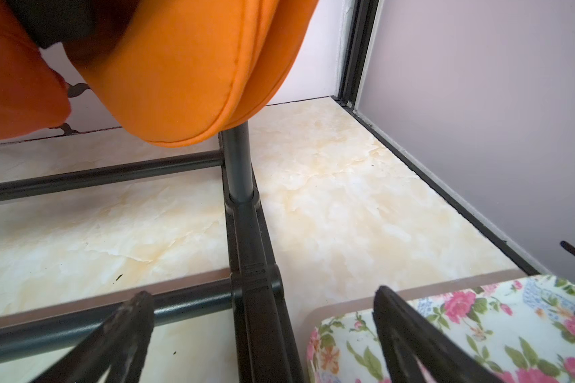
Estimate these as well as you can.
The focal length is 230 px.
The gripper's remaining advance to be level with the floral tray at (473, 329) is 40 mm.
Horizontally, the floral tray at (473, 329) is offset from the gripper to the right.
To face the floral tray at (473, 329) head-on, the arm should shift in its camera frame down.
